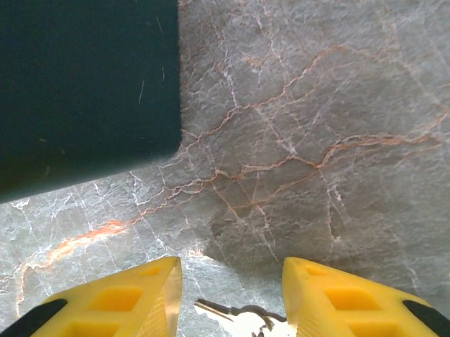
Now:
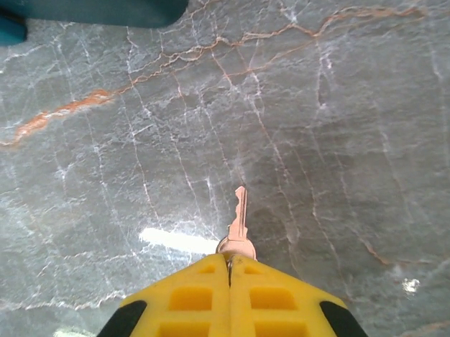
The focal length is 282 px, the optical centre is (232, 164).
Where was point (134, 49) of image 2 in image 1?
[138, 182]
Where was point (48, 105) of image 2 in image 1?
[70, 234]
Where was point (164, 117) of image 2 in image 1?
[177, 247]
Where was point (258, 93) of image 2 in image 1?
[266, 225]
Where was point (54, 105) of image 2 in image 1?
[76, 233]
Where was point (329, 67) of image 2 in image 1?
[339, 199]
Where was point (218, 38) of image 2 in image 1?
[216, 171]
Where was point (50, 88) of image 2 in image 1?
[70, 218]
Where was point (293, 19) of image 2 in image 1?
[292, 150]
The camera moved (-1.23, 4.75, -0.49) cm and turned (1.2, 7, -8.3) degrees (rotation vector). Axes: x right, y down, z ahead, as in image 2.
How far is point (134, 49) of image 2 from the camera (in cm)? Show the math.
Match in image 1: (138, 182)
Lens distortion: small
With the camera's turn undone = (138, 182) rotated by (-1.2, -7, 8.3) degrees = (96, 172)
Shift in y = 172 - 49 = 123 px
Pixels from centre = 172 - 164 = 8 px
Depth = (focal length * move down - pixels from centre * move ahead) / shift = (282 * 4.75 - 8 * (-0.49)) / 123 = (1339.5 - (-3.92)) / 123 = 1343.42 / 123 = 10.9 cm
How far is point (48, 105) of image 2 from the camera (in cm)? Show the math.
Match in image 1: (70, 234)
Lens distortion: small
With the camera's turn undone = (70, 234) rotated by (-1.2, -7, 8.3) degrees = (10, 218)
Shift in y = 218 - 105 = 113 px
Pixels from centre = 218 - 164 = 54 px
Depth = (focal length * move down - pixels from centre * move ahead) / shift = (282 * 4.75 - 54 * (-0.49)) / 113 = (1339.5 - (-26.46)) / 113 = 1365.96 / 113 = 12.1 cm
